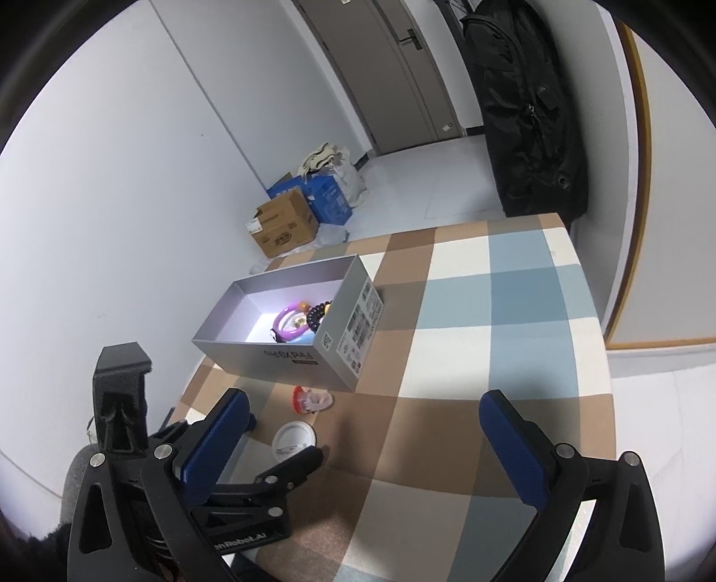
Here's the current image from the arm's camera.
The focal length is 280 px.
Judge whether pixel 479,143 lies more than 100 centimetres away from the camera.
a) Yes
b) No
a
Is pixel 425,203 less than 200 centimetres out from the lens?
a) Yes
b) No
a
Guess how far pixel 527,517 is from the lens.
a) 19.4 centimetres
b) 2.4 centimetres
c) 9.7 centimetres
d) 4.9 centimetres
c
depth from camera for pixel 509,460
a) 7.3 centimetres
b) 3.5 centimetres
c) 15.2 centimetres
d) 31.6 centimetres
a
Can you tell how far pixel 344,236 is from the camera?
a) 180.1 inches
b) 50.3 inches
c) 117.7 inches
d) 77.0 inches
b
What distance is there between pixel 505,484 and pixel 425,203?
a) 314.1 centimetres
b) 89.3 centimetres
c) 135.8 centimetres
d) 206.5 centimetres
c
